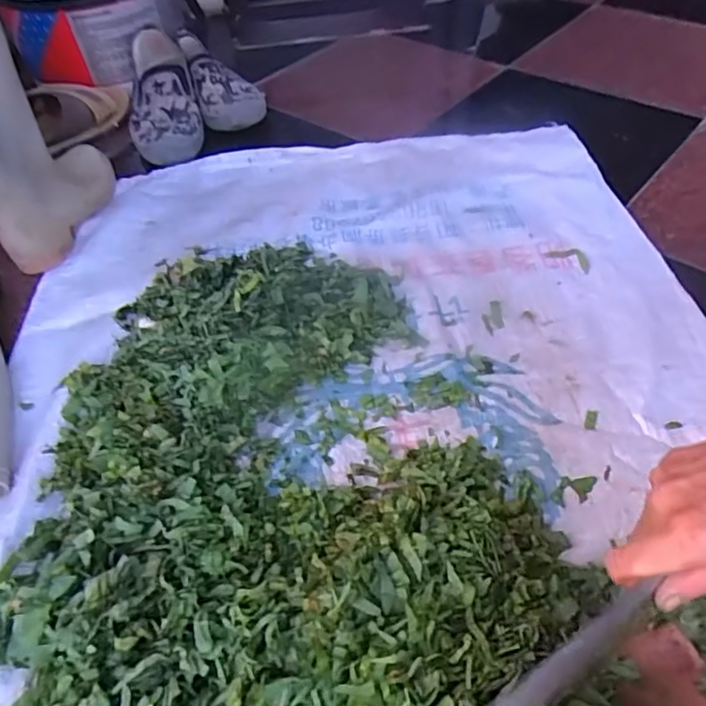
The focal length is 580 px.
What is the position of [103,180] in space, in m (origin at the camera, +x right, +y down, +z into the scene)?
(-0.321, -0.222, 0.747)

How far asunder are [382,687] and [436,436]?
7.83 inches

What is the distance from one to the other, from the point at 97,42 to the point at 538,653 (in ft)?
3.20

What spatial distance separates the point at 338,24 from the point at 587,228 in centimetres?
68.2

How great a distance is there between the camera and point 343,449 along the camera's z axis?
480 millimetres

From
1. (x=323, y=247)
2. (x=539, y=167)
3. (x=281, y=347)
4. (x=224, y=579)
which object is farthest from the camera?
(x=539, y=167)

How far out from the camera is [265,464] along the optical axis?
1.551 ft

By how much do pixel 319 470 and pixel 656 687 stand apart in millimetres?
264

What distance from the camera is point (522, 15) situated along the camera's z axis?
1189 mm

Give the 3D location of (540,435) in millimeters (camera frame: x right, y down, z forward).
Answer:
(154, 68, 476)

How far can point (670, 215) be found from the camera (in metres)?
0.66

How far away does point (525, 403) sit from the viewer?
1.632 feet

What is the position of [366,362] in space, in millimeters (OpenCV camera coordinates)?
(13, 9, 541)

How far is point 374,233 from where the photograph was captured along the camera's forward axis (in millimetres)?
672

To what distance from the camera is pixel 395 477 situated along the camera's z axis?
459 millimetres

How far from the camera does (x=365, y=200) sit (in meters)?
0.72

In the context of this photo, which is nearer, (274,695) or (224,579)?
(274,695)

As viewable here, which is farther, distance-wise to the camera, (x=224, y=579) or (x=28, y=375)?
(x=28, y=375)

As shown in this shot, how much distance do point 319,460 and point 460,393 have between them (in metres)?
0.14

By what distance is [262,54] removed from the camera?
107.2 cm

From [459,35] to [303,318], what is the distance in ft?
3.00

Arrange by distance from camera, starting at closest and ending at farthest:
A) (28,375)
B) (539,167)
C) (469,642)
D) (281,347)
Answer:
(469,642) < (281,347) < (28,375) < (539,167)

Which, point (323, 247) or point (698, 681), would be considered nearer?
point (698, 681)
